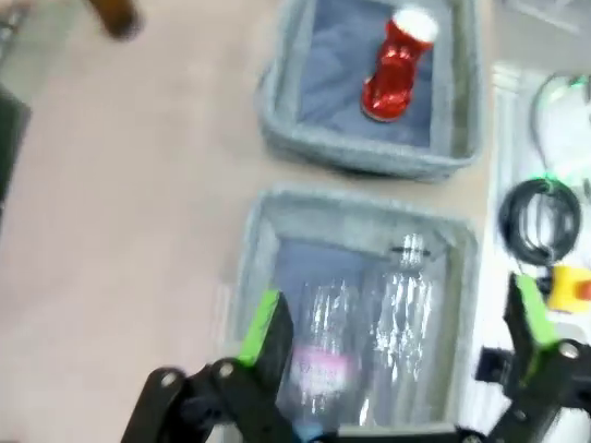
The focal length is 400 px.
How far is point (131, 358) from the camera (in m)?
0.363
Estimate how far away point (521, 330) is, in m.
0.107
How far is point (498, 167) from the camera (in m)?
0.619
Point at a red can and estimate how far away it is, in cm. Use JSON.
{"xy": [412, 28], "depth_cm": 36.0}
